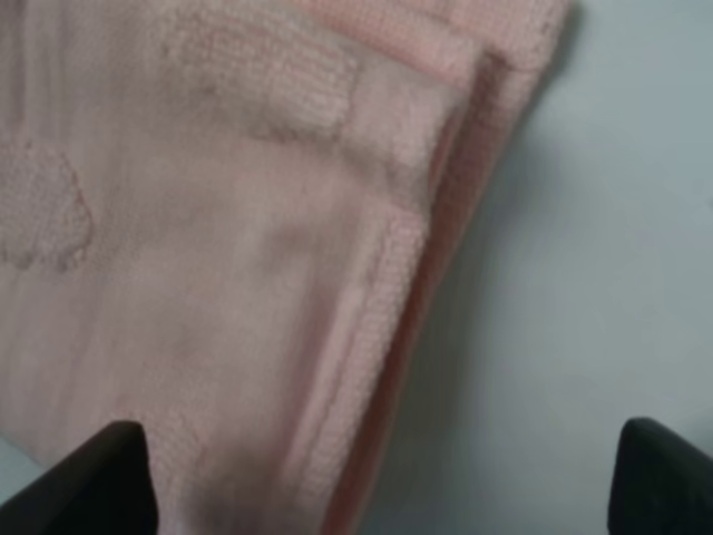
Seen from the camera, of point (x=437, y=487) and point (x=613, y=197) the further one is point (x=437, y=487).
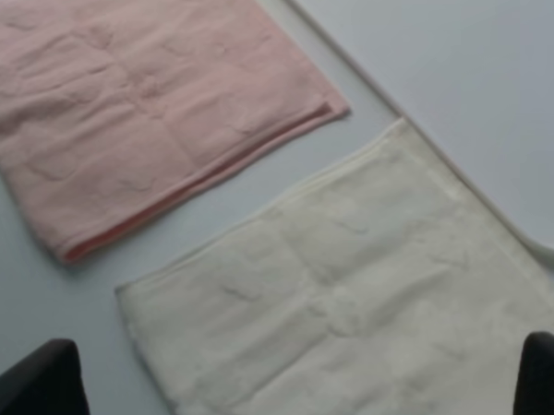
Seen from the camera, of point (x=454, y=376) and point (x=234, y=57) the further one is point (x=234, y=57).
